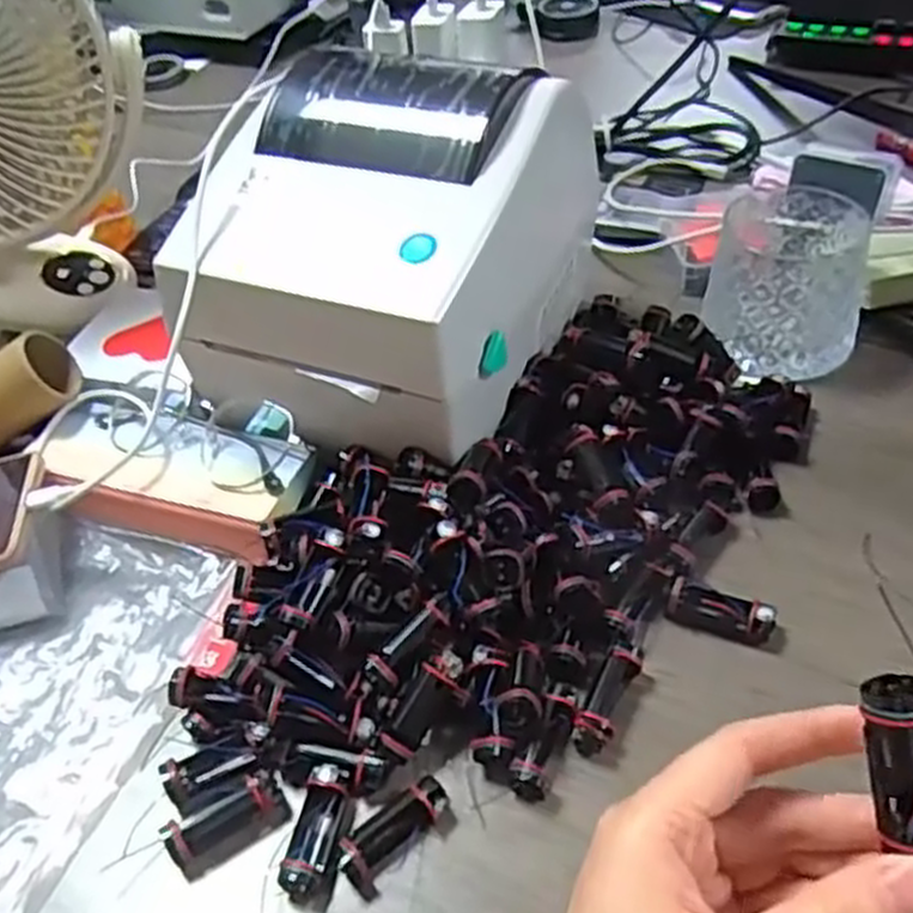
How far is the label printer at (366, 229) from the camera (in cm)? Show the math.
Endpoints: (201, 232), (592, 229)
Physical size ≈ 21.1 cm
Size in the image = √((592 - 201)² + (232 - 229)²) = 391 px
Focal length ≈ 940 px
Depth = focal length × physical size / size in the image = 940 × 21.1 / 391 = 50.7 cm
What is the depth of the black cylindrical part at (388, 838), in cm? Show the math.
Endpoints: (434, 776), (350, 882)
Physical size ≈ 5.3 cm
Size in the image = √((434 - 350)² + (882 - 776)²) = 135 px
Depth = focal length × physical size / size in the image = 940 × 5.3 / 135 = 36.9 cm
